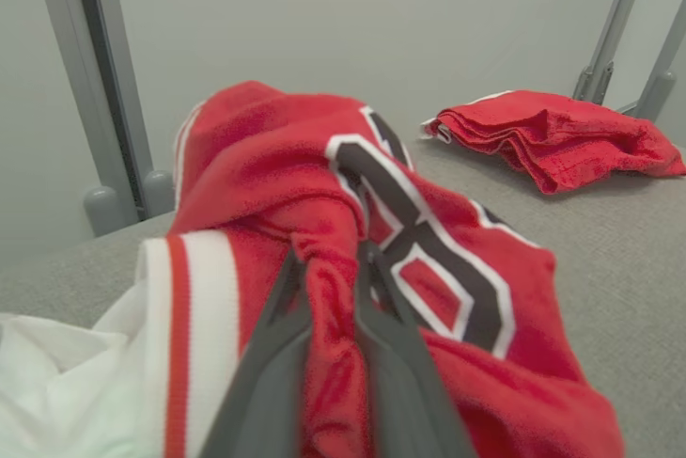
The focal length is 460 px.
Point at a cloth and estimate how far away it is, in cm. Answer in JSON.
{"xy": [562, 137], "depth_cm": 33.2}
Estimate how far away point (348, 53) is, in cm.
66.5
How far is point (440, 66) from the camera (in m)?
0.792
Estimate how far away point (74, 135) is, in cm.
49.6
